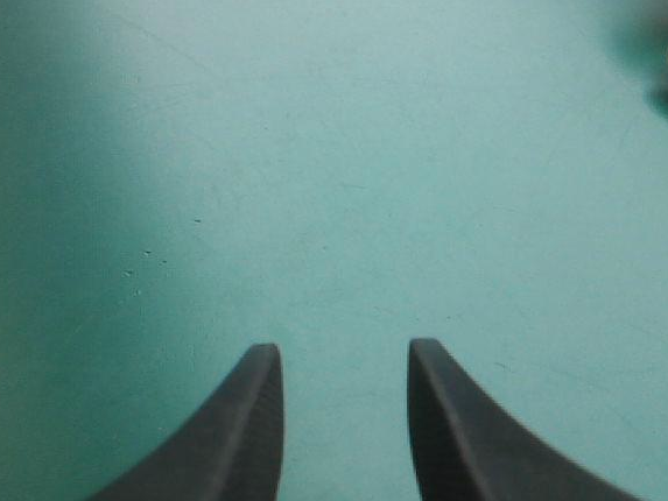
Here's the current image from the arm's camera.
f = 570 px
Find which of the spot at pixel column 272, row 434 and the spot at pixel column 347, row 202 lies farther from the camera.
spot at pixel column 347, row 202

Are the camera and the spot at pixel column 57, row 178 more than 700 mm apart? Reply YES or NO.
NO.

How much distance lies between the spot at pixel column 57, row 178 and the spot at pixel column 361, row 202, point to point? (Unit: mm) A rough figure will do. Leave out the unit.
168

